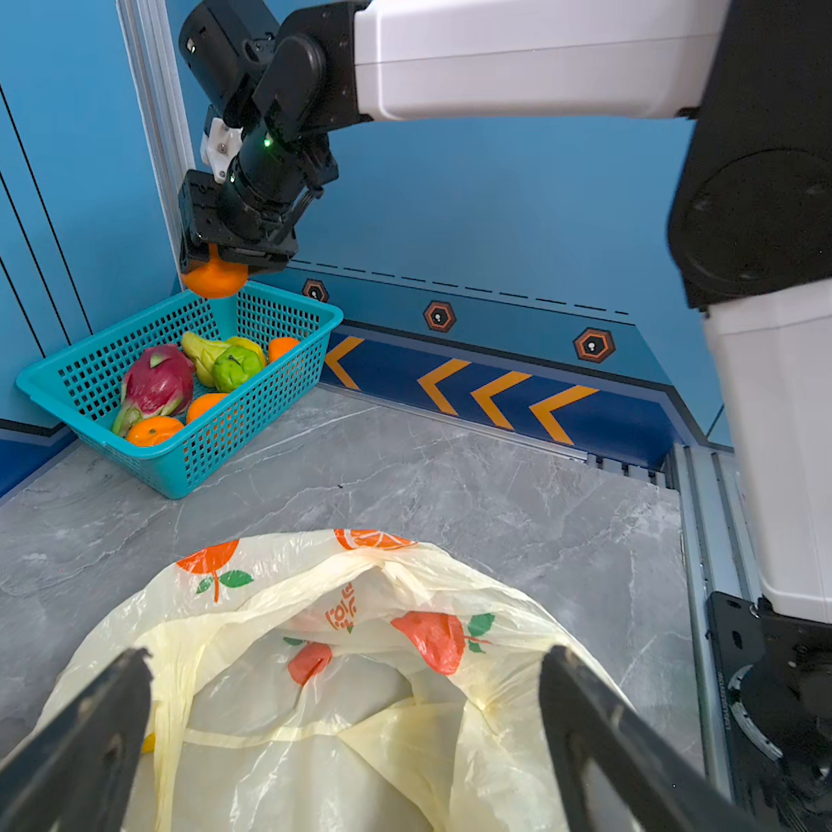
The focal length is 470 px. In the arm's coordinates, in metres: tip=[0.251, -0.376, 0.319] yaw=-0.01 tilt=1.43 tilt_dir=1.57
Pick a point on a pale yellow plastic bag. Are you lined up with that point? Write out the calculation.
Pale yellow plastic bag: at (346, 712)
Where the gripper would land, going straight down: below the picture
Gap right in the picture ~ -0.003 m
Gap up in the picture ~ 0.124 m
Picture right, in the arm's axes = (cos(yaw), sin(yaw)) = (cos(-0.01), sin(-0.01)) = (1.000, -0.010)
Picture up, in the arm's axes = (-sin(yaw), cos(yaw)) = (0.010, 1.000)
Move = gap right * picture right + gap up * picture up = -0.003 * (1.000, -0.010) + 0.124 * (0.010, 1.000) = (-0.002, 0.124) m
New position = tip + move = (0.251, -0.376) + (-0.002, 0.124) = (0.249, -0.252) m
Distance to move = sqrt((-0.002)**2 + 0.124**2) = 0.124 m
Lined up (within 0.02 m)? 0.124 >= 0.02, so no
